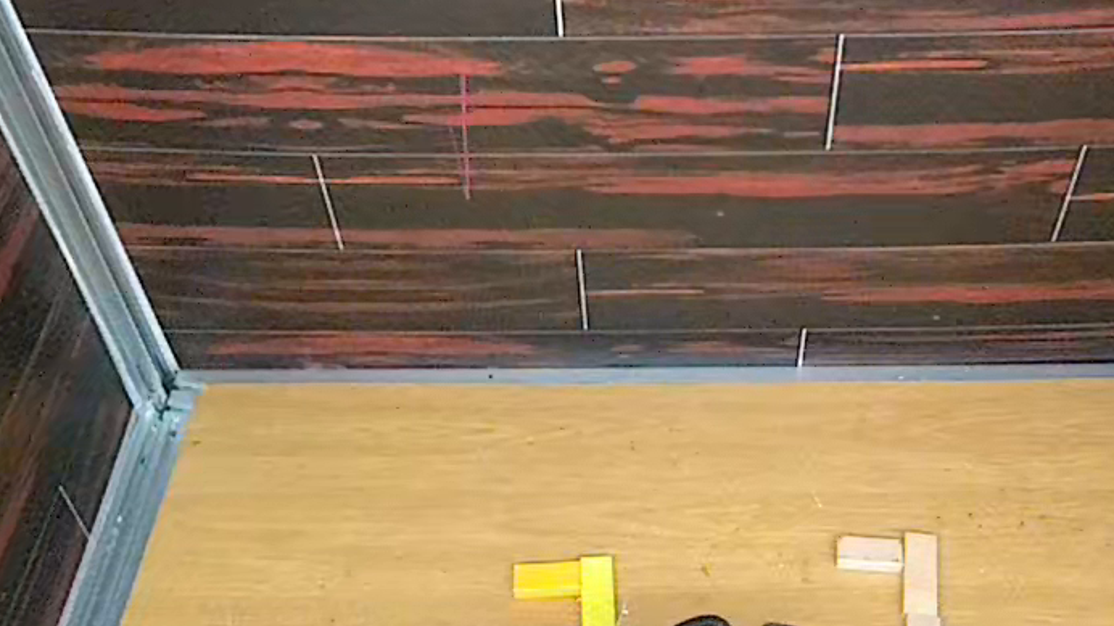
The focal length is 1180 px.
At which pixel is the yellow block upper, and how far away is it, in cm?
(596, 625), 101.8 cm
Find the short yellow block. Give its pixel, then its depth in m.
(533, 583), 1.040 m
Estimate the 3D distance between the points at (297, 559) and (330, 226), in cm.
30.9
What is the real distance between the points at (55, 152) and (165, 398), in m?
0.294
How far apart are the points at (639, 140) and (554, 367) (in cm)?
28.1
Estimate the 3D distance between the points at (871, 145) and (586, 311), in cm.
32.7
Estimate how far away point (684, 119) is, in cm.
99.4
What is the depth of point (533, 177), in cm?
105.0
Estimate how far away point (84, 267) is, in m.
1.118
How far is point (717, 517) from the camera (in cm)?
109.8
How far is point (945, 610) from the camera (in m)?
1.037
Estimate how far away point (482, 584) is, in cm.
105.8
